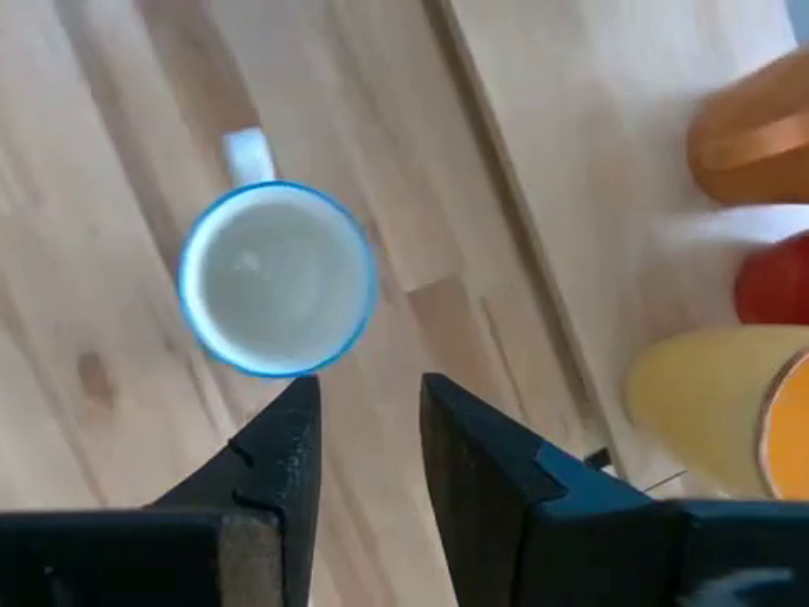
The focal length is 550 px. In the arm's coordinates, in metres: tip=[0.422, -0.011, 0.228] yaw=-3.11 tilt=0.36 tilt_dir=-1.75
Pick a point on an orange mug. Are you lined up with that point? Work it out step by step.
Orange mug: pixel (772, 127)
Going straight down, the gripper lands at: (323, 342)
Offset right in the image ≈ 0.209 m
Offset up in the image ≈ 0.100 m
Image right, in the arm's axes = (cos(yaw), sin(yaw)) = (cos(-3.11), sin(-3.11)) = (-1.000, -0.032)
Image up, in the arm's axes = (-sin(yaw), cos(yaw)) = (0.032, -1.000)
Move = offset right × image right + offset up × image up = 0.209 × (-1.000, -0.032) + 0.100 × (0.032, -1.000) = (-0.206, -0.107) m
Goal = tip + move = (0.422, -0.011) + (-0.206, -0.107) = (0.216, -0.118) m
Length of the move = √((-0.206)² + (-0.107)²) = 0.232 m
Lined up (within 0.02 m)? 0.232 ≥ 0.02, so no
